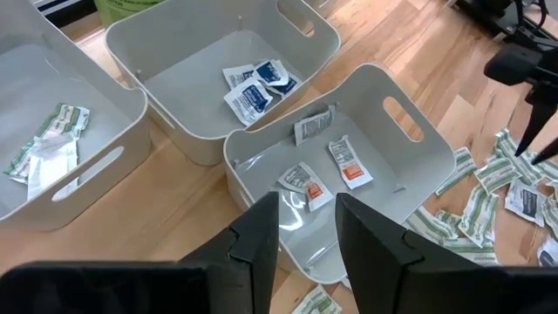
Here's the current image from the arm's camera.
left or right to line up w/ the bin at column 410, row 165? right
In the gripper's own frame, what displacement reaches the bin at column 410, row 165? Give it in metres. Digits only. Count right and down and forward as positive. [+0.134, +0.059, +0.198]
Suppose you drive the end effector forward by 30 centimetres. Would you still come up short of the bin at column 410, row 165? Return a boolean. False
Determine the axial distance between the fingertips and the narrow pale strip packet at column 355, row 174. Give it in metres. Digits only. 0.201
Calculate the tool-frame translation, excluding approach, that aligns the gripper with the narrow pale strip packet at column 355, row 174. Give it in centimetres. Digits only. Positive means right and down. [+7.4, +7.2]
